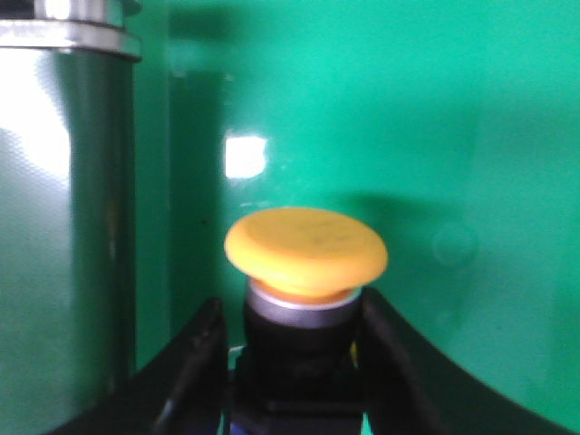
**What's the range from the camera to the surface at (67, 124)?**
100 mm

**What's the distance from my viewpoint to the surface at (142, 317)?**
175 mm

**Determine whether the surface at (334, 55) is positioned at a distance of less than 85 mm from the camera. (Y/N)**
N

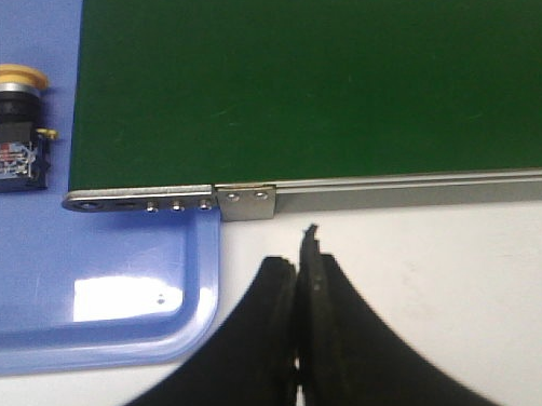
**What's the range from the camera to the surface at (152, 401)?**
68 mm

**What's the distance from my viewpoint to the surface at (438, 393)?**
67 mm

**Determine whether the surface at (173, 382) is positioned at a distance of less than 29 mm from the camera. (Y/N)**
N

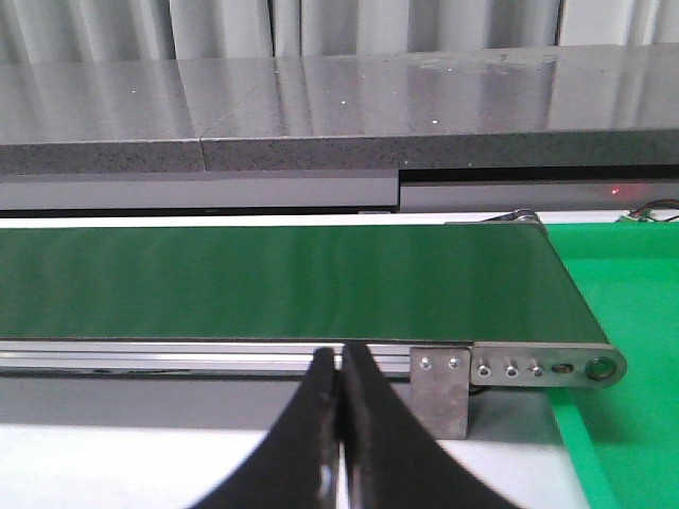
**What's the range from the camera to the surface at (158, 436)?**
333 mm

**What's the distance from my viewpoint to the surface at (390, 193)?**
606 mm

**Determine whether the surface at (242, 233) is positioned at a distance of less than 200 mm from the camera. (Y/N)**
N

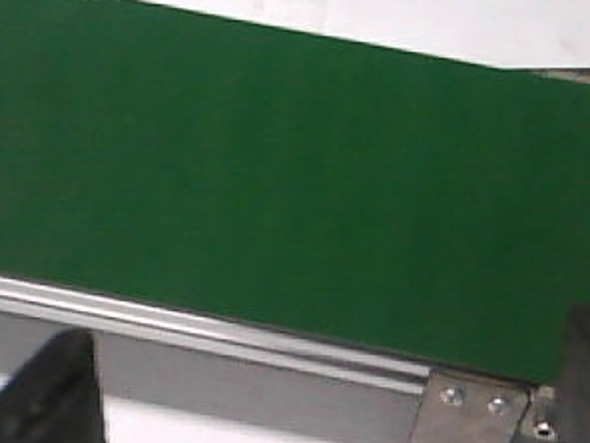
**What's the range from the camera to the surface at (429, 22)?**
529 mm

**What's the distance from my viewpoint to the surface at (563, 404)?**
113 mm

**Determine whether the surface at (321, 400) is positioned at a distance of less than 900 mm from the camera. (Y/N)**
Y

